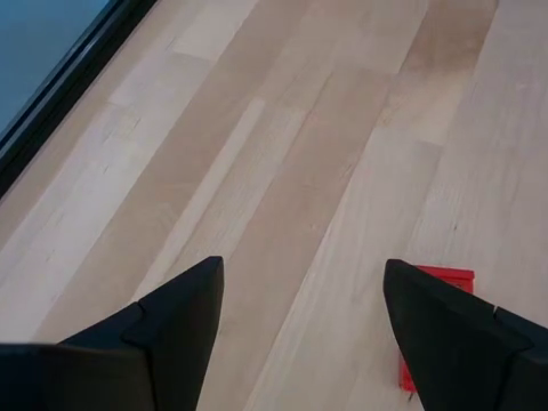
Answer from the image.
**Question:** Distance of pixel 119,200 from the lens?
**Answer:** about 26.5 cm

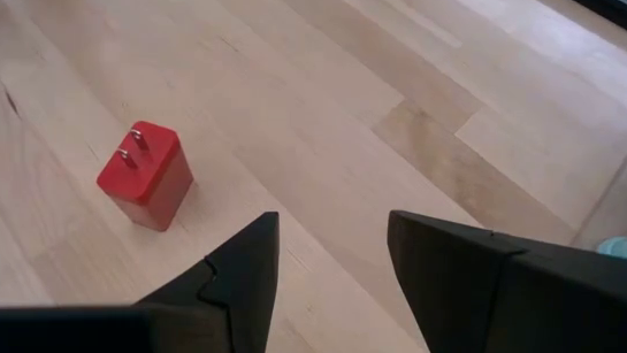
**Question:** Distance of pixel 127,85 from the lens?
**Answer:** about 29.3 cm

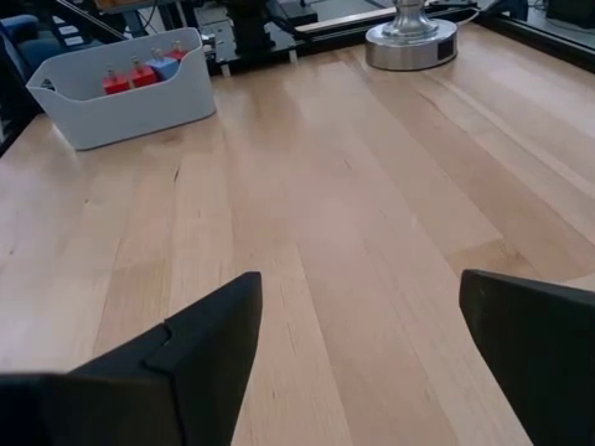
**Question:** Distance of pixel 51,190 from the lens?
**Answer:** about 44.1 cm

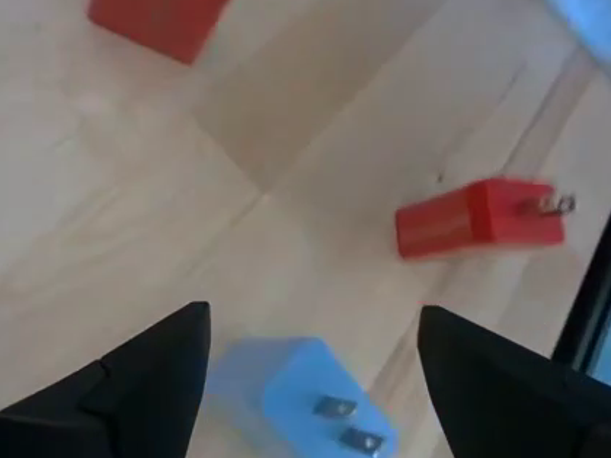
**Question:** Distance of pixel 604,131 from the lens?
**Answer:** about 36.2 cm

